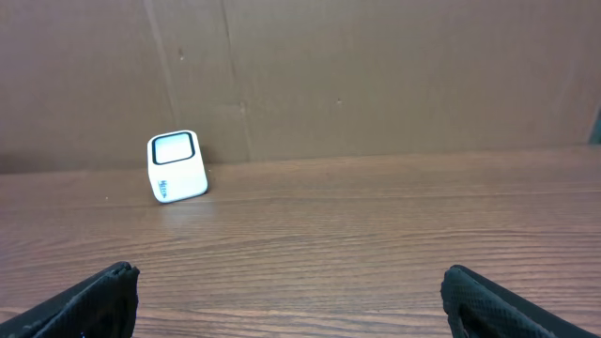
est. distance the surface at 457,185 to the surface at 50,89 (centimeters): 82.3
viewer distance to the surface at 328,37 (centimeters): 53.9
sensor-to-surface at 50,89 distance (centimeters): 64.1
